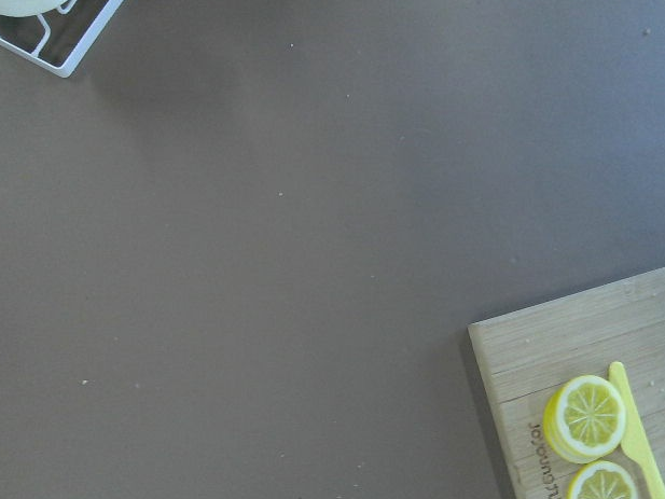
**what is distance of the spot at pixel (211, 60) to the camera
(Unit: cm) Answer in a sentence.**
It's about 42.4 cm away.

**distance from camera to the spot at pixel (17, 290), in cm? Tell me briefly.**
Somewhere near 37.1 cm.

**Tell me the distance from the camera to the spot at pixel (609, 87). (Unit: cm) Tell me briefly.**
About 47.4 cm from the camera.

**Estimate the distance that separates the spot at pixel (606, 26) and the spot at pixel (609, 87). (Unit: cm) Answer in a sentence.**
It comes to 6.4 cm.

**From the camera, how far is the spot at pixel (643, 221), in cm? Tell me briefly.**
45.5 cm from the camera.

